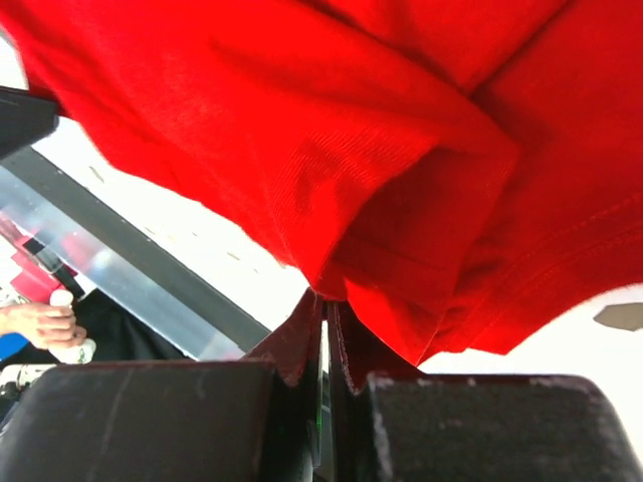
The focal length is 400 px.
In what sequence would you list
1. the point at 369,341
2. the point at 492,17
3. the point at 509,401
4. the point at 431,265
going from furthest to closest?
the point at 431,265, the point at 369,341, the point at 492,17, the point at 509,401

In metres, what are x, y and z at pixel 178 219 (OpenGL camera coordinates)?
(-0.100, 0.018, -0.260)

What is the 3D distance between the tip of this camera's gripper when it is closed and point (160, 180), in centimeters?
8.5

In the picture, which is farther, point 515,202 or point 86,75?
point 86,75

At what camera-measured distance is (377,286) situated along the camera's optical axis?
0.440 ft

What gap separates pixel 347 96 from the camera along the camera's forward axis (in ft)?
0.261

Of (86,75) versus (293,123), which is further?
(86,75)

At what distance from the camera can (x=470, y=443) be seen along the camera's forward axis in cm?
3.0

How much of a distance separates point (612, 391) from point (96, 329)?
1.035 meters

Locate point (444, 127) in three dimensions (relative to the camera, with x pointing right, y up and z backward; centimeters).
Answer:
(2.2, 2.3, -7.6)

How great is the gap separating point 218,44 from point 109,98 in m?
0.076

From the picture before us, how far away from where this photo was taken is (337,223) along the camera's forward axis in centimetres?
8.5

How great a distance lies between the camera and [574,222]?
0.097m

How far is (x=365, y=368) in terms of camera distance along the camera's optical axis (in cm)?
7.5

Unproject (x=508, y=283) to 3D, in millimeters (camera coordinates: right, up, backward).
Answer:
(57, -12, -125)

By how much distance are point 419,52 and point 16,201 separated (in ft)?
2.065

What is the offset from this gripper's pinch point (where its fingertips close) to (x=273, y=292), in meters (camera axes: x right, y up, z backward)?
(-0.036, -0.013, -0.117)

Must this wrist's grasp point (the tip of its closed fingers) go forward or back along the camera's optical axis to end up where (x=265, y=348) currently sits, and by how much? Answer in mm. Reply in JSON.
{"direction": "back", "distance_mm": 63}

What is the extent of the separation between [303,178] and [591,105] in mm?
58

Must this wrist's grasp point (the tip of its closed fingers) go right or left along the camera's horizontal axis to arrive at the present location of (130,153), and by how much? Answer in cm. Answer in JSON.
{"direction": "left", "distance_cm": 7.9}

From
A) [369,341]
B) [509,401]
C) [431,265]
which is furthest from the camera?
[431,265]

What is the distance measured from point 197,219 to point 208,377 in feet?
0.727

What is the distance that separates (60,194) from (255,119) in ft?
1.200

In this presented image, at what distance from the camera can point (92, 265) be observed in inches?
22.98

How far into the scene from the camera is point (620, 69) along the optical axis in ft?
0.228

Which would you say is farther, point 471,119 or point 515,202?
point 515,202

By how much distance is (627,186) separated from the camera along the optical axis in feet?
0.274
